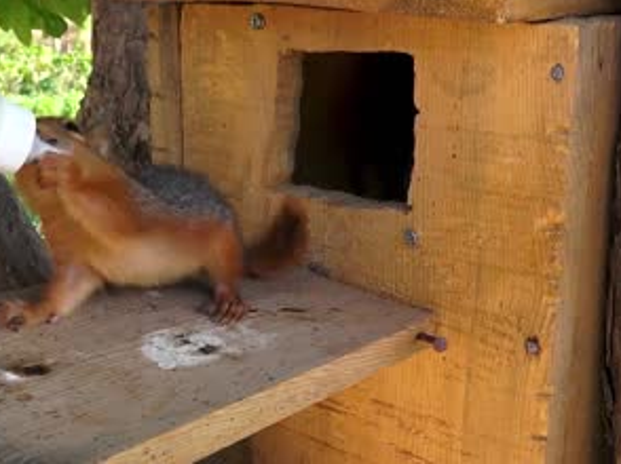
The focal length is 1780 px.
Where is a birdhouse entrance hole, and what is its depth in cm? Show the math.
Position in the image: (358, 125)
Endpoints: (355, 53), (360, 197)
Span in pixels = √((360 - 355)² + (197 - 53)²) = 144 px
Actual span ≈ 9.4 cm
Depth = focal length × actual span / span in pixels = 1780 × 9.4 / 144 = 116.2 cm
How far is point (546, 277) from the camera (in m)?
0.867
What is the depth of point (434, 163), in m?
0.907
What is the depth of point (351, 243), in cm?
94.1
